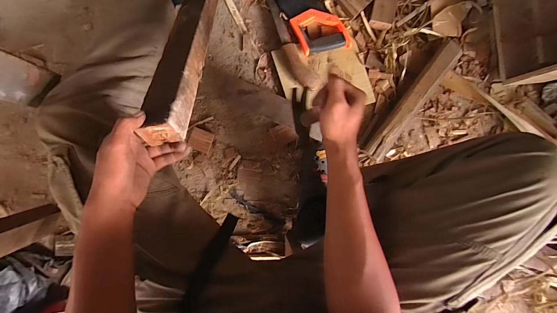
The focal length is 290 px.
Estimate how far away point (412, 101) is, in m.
0.740
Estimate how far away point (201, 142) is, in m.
0.729
